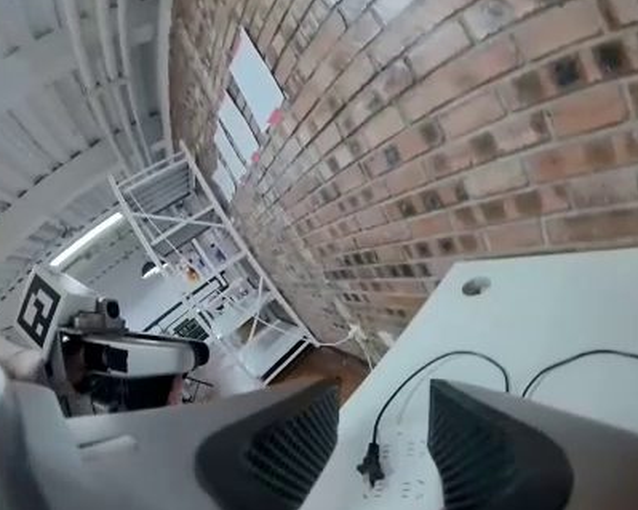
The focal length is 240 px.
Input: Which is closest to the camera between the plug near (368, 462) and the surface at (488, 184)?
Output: The plug near (368, 462).
